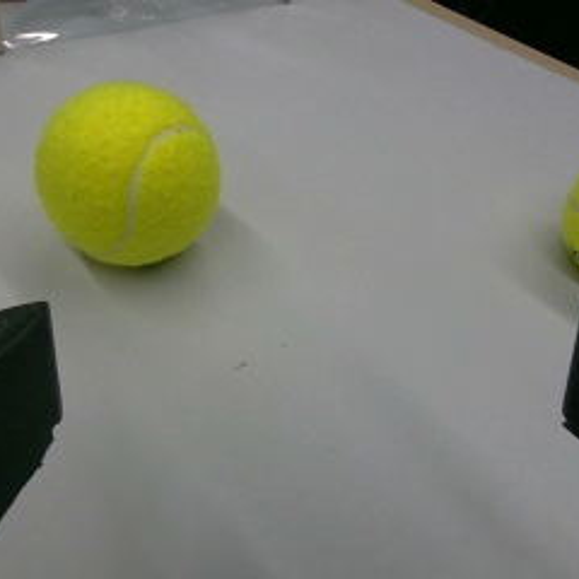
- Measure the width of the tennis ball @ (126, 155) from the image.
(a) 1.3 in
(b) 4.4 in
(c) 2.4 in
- (c) 2.4 in
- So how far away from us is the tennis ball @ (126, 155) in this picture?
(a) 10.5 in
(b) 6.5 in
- (b) 6.5 in
